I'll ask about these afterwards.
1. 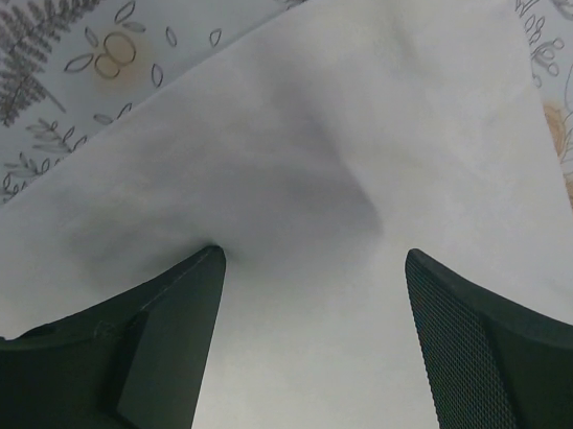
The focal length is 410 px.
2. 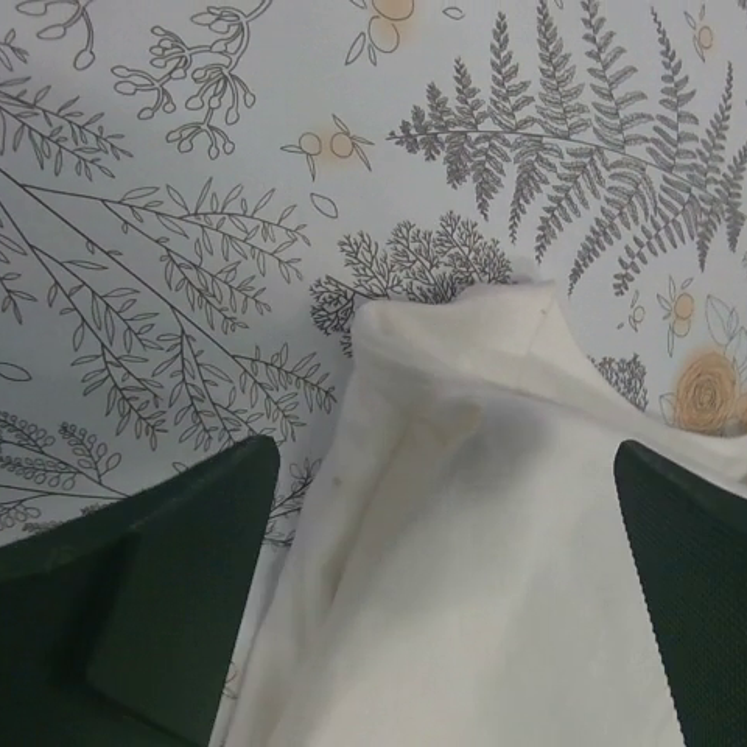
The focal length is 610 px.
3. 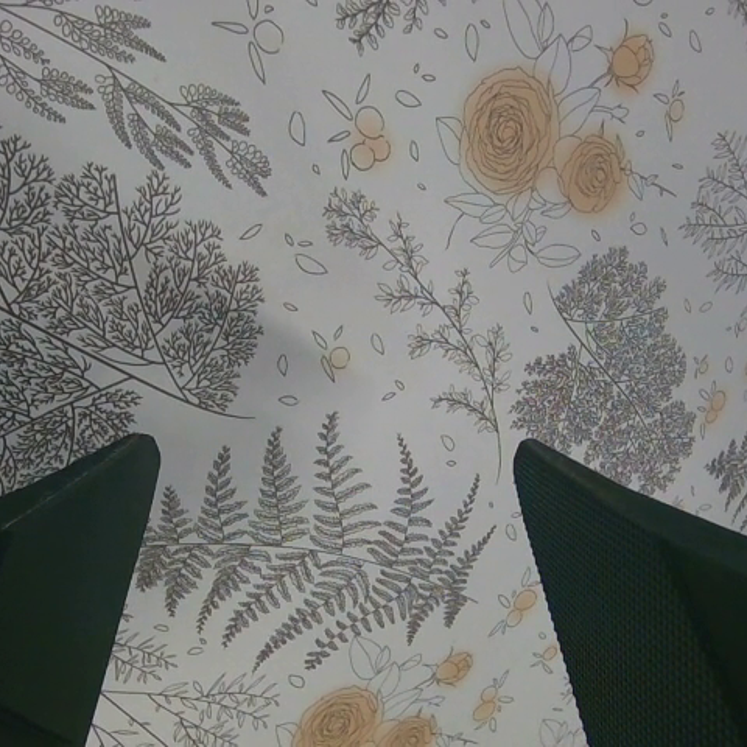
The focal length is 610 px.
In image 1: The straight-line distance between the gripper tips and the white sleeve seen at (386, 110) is 6.0 cm.
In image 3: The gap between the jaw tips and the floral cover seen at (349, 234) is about 7.3 cm.
